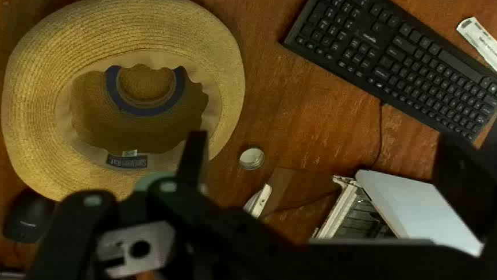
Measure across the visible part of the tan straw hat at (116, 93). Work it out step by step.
True span ≈ 29.7 cm
Edge pixels: (1, 102), (245, 85)
Span in the image = sqrt((245 - 1)^2 + (102 - 85)^2) = 245 px
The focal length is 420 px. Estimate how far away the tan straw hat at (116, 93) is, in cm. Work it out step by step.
Depth = focal length * true span / span in the image = 420 * 29.7 / 245 = 50.9 cm
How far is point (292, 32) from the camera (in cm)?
62.1
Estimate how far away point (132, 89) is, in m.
0.617
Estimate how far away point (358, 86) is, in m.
0.692
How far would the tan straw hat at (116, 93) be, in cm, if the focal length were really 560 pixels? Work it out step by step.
Depth = focal length * true span / span in the image = 560 * 29.7 / 245 = 67.9 cm
